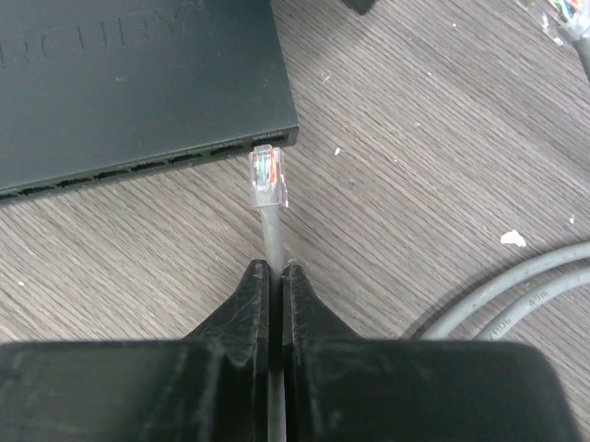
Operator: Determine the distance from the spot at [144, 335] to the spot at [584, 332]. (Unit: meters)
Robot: Straight line: 0.181 m.
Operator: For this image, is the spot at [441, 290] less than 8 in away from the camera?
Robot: yes
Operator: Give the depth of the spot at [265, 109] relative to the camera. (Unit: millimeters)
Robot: Depth: 131 mm.
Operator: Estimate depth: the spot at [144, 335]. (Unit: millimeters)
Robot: It's 158 mm away.
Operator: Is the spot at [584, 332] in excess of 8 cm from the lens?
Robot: yes
